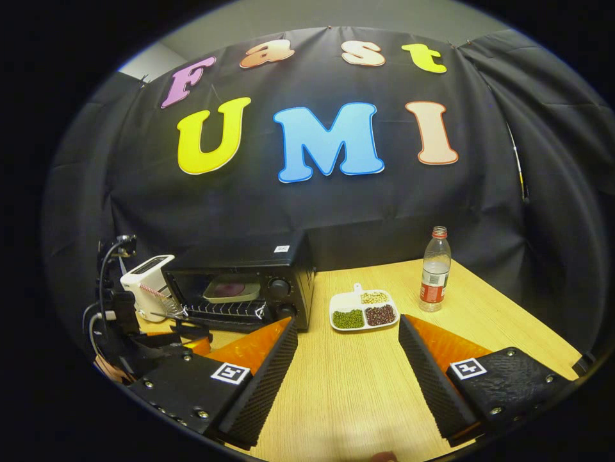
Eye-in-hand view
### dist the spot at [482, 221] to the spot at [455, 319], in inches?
19.9 inches or so.

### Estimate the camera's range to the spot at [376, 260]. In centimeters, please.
It's 66.6 centimeters away.

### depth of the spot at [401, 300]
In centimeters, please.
Roughly 45.1 centimeters.

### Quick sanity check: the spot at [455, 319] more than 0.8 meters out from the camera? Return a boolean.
False

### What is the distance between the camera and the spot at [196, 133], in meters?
The depth is 0.632 meters.

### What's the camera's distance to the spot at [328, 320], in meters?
Maybe 0.431 meters.

